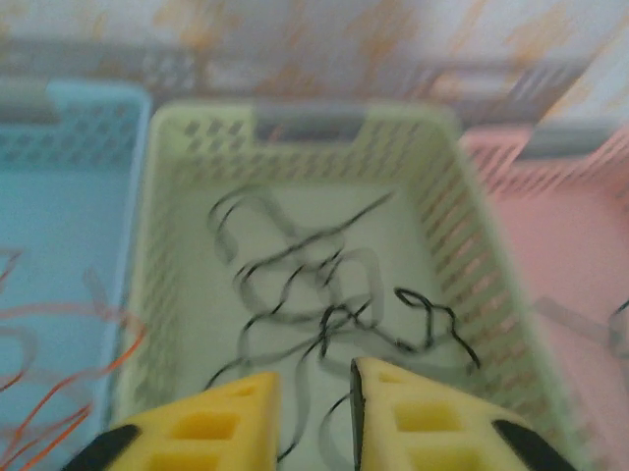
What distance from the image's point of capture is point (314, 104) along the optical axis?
27.0 cm

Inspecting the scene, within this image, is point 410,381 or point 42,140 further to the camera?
point 42,140

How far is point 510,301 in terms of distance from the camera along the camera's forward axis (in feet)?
0.733

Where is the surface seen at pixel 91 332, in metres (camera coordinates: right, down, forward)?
(-0.143, 0.063, 0.252)

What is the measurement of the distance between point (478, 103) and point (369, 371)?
386 mm

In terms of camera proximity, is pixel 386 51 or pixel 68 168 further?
pixel 386 51

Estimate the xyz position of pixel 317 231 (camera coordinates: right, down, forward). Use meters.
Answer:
(0.007, -0.004, 0.312)

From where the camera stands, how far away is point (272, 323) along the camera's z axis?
271 mm

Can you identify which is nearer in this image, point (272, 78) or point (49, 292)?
point (49, 292)

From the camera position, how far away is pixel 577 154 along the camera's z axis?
0.320 meters

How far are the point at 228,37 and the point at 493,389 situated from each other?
0.308m

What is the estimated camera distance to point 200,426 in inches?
2.63

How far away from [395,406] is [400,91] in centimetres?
34.7

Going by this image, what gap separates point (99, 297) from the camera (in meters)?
0.263

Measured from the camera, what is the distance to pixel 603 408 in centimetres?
27.4

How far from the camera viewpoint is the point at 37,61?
290 millimetres

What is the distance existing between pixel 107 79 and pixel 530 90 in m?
0.392

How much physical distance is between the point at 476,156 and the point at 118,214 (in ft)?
0.908

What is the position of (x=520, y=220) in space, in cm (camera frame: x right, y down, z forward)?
(19.1, -1.5, 34.8)

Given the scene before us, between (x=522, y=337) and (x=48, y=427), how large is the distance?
0.908 ft

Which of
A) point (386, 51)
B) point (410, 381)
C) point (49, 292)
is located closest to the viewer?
point (410, 381)

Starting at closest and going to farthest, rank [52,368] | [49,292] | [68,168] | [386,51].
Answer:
[52,368] → [49,292] → [68,168] → [386,51]

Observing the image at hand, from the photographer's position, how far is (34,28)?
26.9 centimetres
